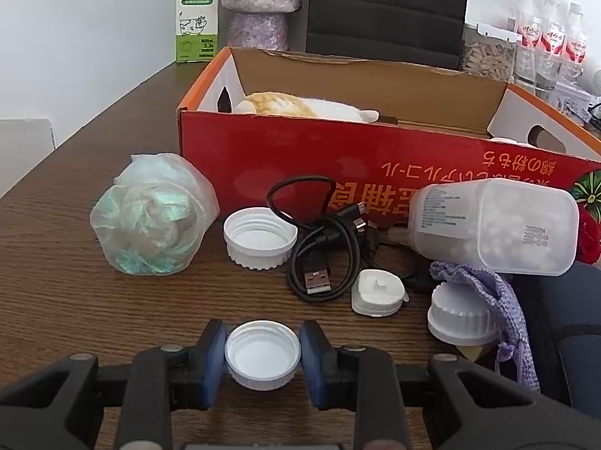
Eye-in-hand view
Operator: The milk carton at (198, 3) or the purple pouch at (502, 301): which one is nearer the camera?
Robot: The closer one is the purple pouch.
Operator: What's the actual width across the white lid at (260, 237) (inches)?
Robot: That'd be about 1.6 inches.
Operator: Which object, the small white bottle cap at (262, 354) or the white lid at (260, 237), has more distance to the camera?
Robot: The white lid, I'd say.
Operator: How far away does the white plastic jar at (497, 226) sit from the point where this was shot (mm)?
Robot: 161 millimeters or so.
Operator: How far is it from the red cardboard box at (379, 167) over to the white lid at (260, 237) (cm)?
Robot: It comes to 8.2 centimeters.
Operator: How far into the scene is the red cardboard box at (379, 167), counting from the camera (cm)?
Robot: Around 23.9 centimeters.
